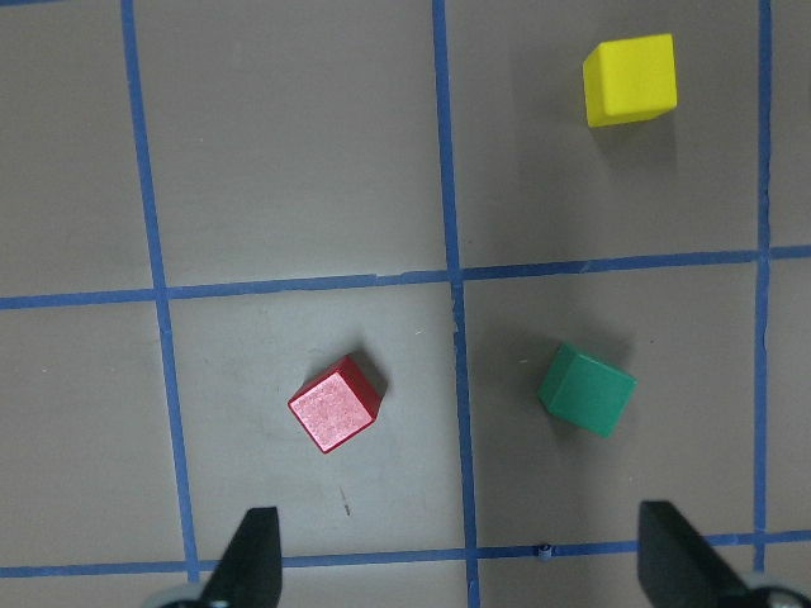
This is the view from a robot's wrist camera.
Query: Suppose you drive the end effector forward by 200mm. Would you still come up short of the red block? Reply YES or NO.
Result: YES.
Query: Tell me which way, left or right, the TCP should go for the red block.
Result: Left.
